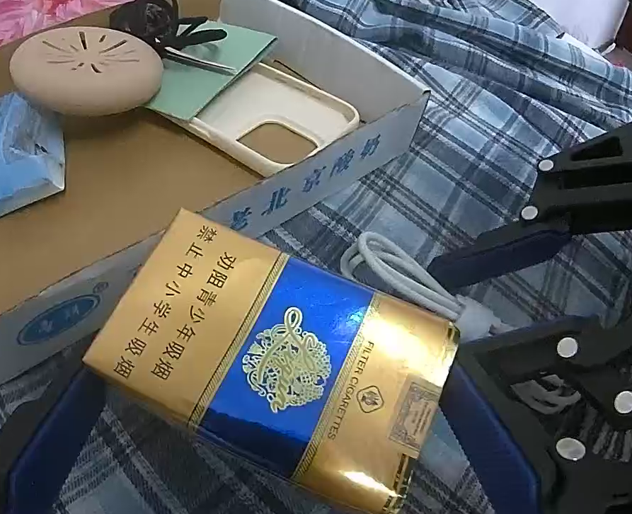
In this image, the depth of the cardboard tray at column 60, row 252 is roughly 15.9 centimeters.
The distance from the beige round disc at column 89, row 72 to the blue tissue pack at column 18, row 161 is 5.3 centimeters.
The segment joining the cardboard tray at column 60, row 252 and the green card at column 192, row 90 has a length of 10.8 centimeters.
Looking through the camera, the green card at column 192, row 90 is about 20.9 centimeters away.
